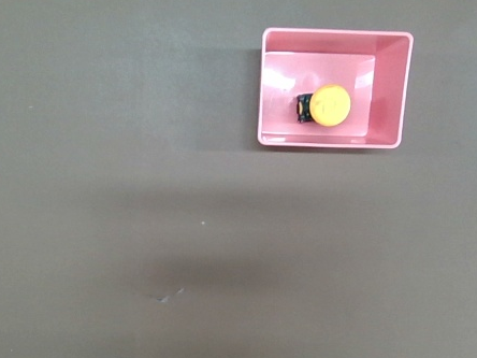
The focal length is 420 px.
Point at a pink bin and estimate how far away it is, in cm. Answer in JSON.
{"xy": [302, 59], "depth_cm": 46.4}
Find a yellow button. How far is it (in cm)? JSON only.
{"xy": [331, 102], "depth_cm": 40.3}
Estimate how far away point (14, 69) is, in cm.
46.1
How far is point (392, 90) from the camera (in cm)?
42.9
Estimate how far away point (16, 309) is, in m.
0.526
